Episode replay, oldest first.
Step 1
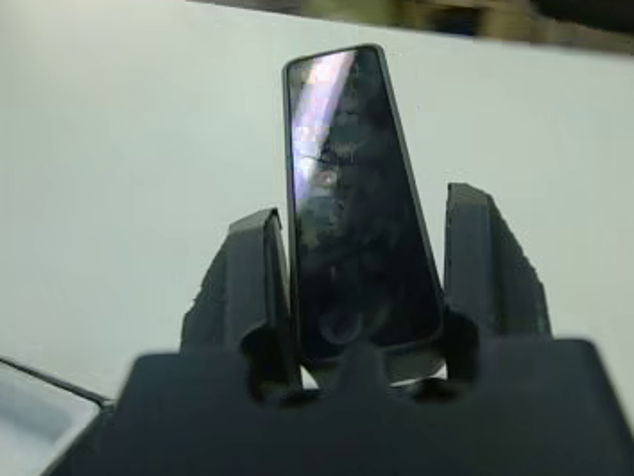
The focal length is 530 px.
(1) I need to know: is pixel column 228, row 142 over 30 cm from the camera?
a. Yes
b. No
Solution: a
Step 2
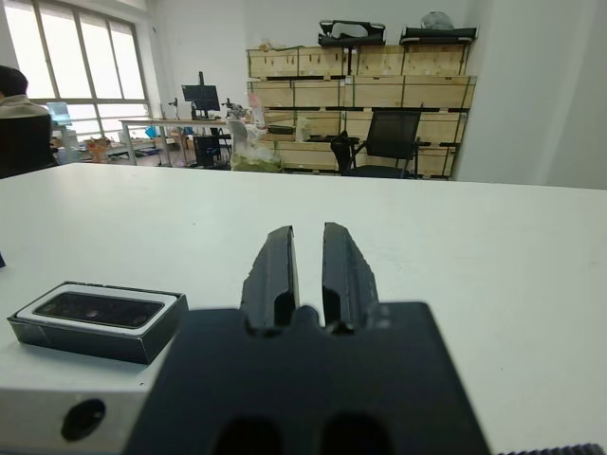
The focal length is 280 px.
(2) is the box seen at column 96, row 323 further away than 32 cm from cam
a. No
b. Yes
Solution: a
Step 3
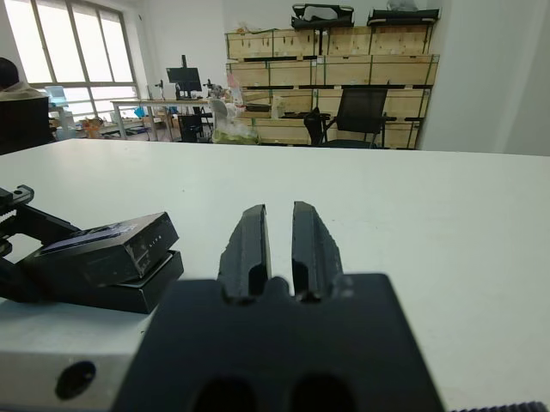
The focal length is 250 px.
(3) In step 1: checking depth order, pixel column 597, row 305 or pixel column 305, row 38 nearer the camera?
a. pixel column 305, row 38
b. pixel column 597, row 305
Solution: b
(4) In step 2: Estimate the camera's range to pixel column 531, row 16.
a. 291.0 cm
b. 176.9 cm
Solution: b
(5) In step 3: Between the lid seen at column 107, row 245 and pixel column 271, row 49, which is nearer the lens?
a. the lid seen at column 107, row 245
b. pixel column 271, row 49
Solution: a
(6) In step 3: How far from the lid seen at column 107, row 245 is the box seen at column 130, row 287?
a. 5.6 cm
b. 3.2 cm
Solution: b
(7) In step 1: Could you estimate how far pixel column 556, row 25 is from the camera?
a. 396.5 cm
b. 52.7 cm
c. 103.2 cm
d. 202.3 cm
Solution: d
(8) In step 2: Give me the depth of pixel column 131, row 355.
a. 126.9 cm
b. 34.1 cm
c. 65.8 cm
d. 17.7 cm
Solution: d
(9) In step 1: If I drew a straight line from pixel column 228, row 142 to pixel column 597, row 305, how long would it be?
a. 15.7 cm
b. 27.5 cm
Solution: b
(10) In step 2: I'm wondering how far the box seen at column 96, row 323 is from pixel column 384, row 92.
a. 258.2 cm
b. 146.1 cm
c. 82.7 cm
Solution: a
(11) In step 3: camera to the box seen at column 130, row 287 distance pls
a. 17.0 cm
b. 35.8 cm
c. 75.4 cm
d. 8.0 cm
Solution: a
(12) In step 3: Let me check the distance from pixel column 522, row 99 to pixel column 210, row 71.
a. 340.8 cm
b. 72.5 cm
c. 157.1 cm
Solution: a
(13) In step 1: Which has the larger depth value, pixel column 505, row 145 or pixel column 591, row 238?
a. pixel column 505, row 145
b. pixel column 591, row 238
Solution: a
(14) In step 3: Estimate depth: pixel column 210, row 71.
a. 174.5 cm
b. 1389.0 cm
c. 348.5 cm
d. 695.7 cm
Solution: c
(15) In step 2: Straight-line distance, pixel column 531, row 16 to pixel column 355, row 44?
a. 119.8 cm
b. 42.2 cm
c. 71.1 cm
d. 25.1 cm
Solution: a
